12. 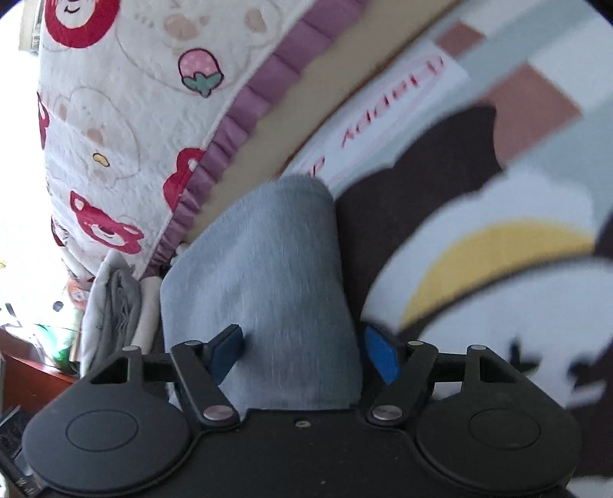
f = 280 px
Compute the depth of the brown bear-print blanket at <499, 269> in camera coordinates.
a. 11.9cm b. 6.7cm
a. 11.9cm
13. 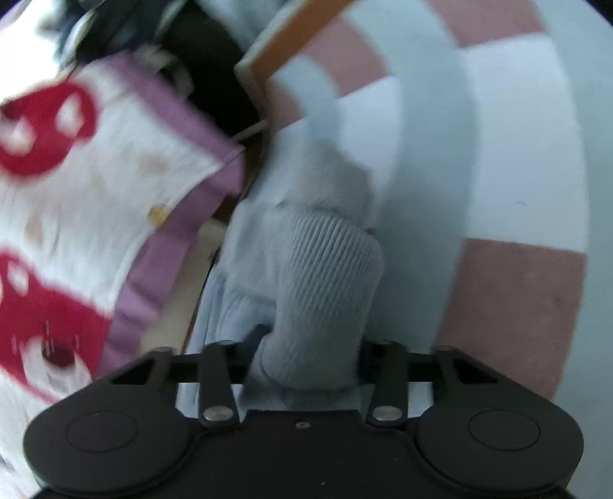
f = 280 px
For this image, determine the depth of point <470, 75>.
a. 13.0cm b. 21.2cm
a. 13.0cm
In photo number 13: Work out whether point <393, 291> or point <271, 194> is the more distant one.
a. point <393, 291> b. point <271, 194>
b. point <271, 194>
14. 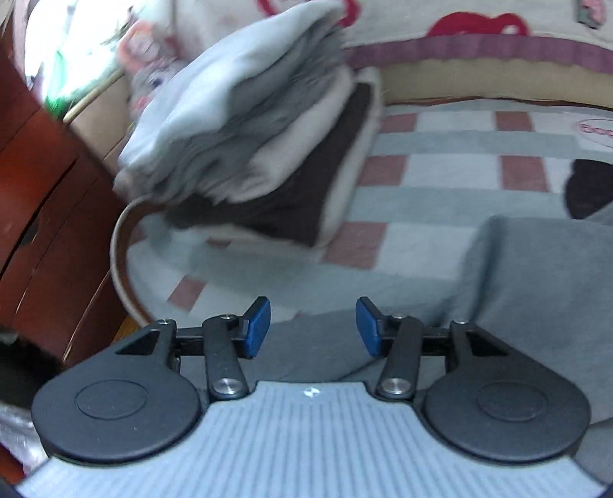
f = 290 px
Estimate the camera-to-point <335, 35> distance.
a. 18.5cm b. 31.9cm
b. 31.9cm
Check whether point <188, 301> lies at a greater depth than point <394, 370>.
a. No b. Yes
b. Yes
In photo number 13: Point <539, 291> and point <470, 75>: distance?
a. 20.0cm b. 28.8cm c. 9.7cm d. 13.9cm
d. 13.9cm
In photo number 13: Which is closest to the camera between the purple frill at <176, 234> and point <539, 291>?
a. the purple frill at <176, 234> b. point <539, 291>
b. point <539, 291>
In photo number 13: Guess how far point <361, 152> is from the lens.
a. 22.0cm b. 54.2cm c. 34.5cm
a. 22.0cm
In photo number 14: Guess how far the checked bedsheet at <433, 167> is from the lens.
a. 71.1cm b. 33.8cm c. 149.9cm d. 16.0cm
b. 33.8cm
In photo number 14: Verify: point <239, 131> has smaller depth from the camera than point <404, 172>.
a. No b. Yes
b. Yes
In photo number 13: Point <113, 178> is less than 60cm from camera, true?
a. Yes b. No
a. Yes
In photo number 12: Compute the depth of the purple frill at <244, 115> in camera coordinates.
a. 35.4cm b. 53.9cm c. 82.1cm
a. 35.4cm
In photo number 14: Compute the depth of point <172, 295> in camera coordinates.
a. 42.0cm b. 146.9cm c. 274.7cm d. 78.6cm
a. 42.0cm
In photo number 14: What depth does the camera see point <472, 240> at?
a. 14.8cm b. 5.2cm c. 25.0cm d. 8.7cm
c. 25.0cm
